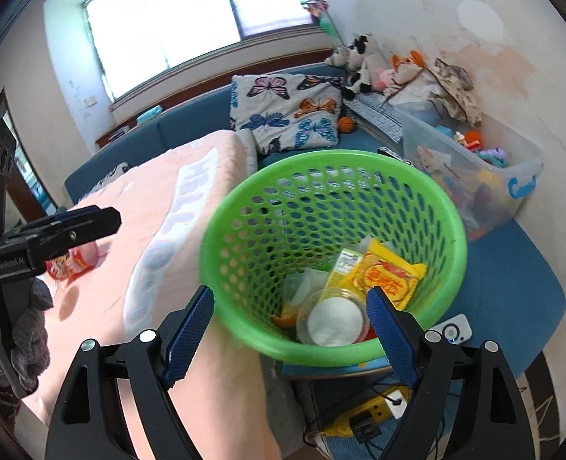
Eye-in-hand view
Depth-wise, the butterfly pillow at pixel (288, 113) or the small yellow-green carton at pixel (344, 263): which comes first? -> small yellow-green carton
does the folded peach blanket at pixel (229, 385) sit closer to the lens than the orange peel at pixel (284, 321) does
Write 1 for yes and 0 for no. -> 1
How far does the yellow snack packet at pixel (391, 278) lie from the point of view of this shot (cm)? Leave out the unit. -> 24.9
